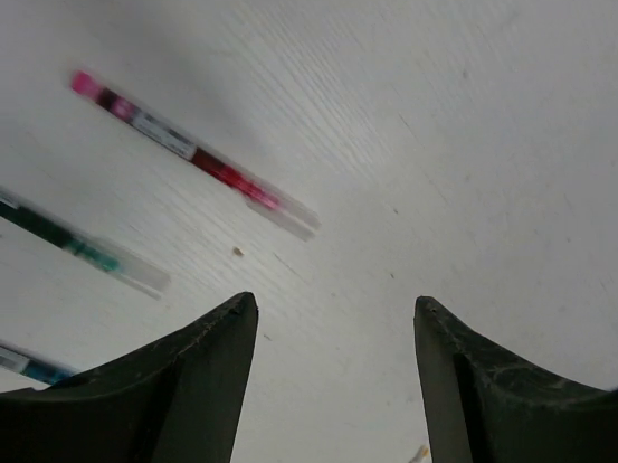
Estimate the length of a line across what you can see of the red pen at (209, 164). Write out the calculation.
Physical size ≈ 14.2 cm
Edges: (72, 80), (314, 228)
Size in pixels = √((314 - 72)² + (228 - 80)²) = 284 px
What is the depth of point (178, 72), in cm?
21.1
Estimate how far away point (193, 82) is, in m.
0.215
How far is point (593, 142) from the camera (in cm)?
30.2
